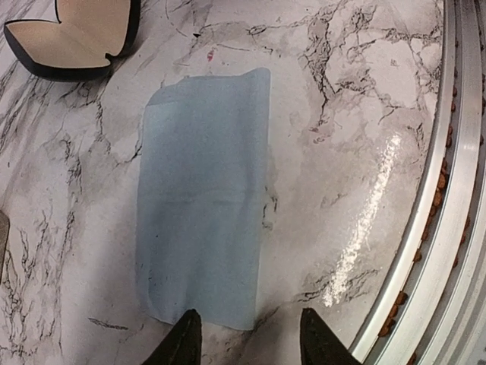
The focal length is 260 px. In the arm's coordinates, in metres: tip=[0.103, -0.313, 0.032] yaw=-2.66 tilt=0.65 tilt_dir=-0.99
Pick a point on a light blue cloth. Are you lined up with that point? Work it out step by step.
Light blue cloth: at (201, 184)
Going straight down, the gripper lands at: (253, 307)
Error right in the picture ≈ -0.026 m
Error up in the picture ≈ 0.062 m
Picture right, in the arm's axes = (cos(yaw), sin(yaw)) = (cos(-2.66), sin(-2.66)) = (-0.886, -0.463)
Picture up, in the arm's axes = (-sin(yaw), cos(yaw)) = (0.463, -0.886)
Move = error right × picture right + error up × picture up = -0.026 × (-0.886, -0.463) + 0.062 × (0.463, -0.886) = (0.052, -0.043) m
Target = tip + move = (0.103, -0.313) + (0.052, -0.043) = (0.155, -0.356) m
Distance to move = √(0.052² + (-0.043)²) = 0.067 m
Lined up (within 0.02 m)? 0.067 ≥ 0.02, so no
